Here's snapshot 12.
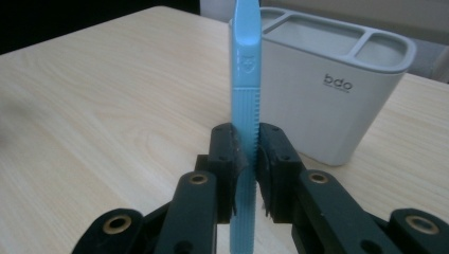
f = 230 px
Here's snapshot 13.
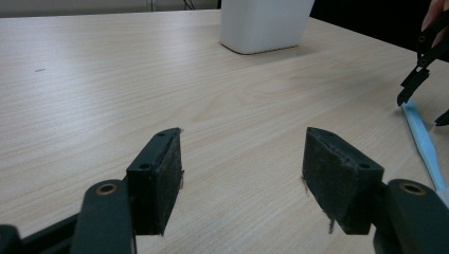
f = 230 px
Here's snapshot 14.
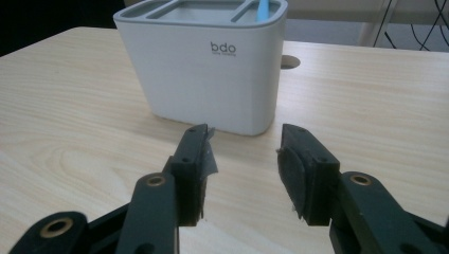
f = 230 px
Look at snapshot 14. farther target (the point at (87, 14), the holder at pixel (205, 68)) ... point at (87, 14)
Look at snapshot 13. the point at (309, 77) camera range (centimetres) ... 31.2
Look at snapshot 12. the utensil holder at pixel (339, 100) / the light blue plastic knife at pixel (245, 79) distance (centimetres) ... 12.8
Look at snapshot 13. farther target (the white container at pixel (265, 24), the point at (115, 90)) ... white container at pixel (265, 24)
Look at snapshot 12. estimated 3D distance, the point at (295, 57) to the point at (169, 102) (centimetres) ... 18.6
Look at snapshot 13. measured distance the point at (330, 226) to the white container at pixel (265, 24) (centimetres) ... 26.2
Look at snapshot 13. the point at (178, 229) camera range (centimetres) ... 12.3
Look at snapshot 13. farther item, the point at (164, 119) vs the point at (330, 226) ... point at (164, 119)
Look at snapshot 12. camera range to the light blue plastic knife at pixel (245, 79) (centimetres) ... 8.3
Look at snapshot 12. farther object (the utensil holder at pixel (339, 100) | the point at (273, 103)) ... point at (273, 103)
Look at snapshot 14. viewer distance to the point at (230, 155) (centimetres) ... 21.5
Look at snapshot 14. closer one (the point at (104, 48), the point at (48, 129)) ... point at (48, 129)
